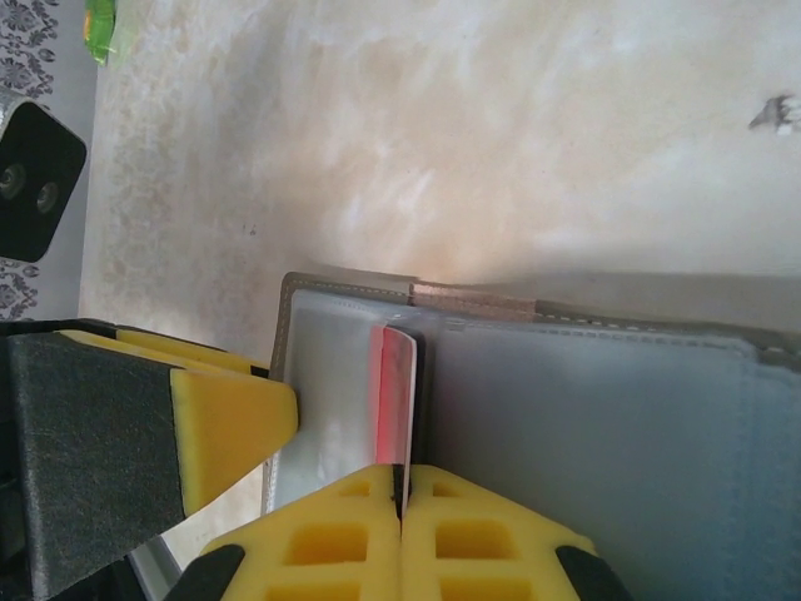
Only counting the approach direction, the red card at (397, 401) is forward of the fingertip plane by 0.026 m.
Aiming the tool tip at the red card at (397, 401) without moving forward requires 0.001 m to the left and 0.002 m up.
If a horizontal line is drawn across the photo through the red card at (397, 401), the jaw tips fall below it.
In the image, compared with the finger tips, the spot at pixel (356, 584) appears lower.
